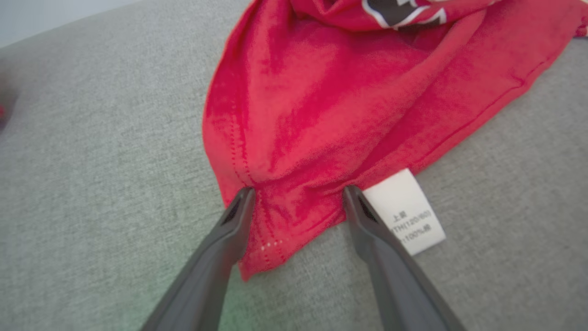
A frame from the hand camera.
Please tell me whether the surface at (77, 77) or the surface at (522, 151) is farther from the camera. The surface at (77, 77)
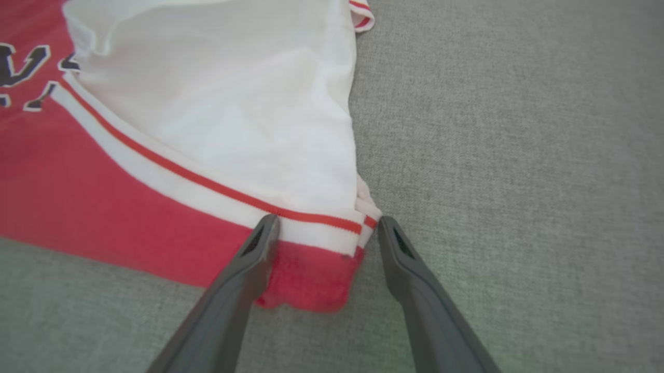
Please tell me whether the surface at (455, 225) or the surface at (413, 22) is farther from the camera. The surface at (413, 22)
